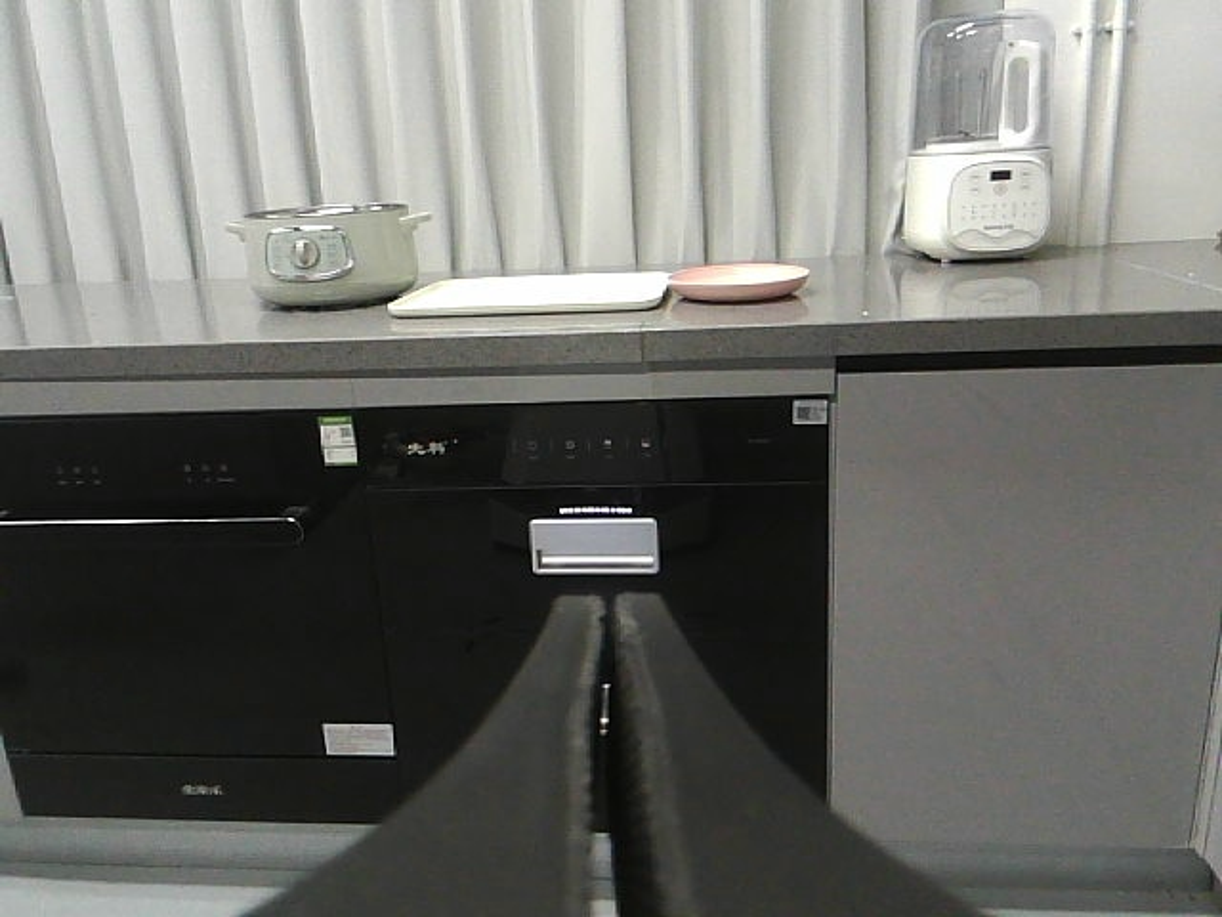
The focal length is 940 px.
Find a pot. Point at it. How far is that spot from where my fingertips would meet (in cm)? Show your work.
Where the fingertips would meet: pixel (609, 668), depth: about 12.0 cm
Pot: pixel (333, 253), depth: about 132.8 cm
Forward = object depth - fingertip depth = 132.8 - 12.0 = 120.8 cm
Right of the fingertips: about -38.6 cm
Down from the fingertips: about -28.2 cm
Straight-line distance = sqrt(forward^2 + right^2 + down^2) = sqrt(120.8^2 + (-38.6)^2 + (-28.2)^2) = 129.9 cm
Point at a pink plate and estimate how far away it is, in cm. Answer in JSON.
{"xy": [791, 276], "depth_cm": 133.3}
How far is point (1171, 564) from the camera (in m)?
1.14
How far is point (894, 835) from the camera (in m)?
1.31
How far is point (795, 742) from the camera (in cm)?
127.7
